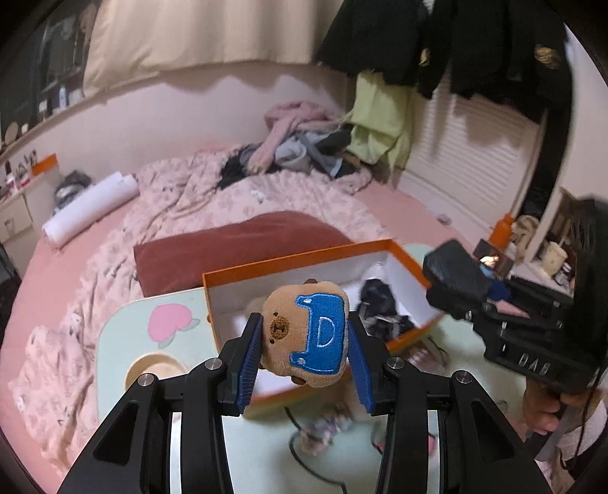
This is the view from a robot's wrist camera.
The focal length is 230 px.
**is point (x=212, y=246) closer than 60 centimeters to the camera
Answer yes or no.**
yes

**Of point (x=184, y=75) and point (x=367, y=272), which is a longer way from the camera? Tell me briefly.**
point (x=184, y=75)

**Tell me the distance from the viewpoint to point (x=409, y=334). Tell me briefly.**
Approximately 19.1 centimeters.

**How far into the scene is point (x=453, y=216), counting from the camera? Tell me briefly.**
Roughly 83.8 centimeters from the viewpoint.

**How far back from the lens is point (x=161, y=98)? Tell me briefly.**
88.1 centimeters.

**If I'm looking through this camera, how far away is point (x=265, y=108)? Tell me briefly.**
Estimated at 111.1 centimeters.

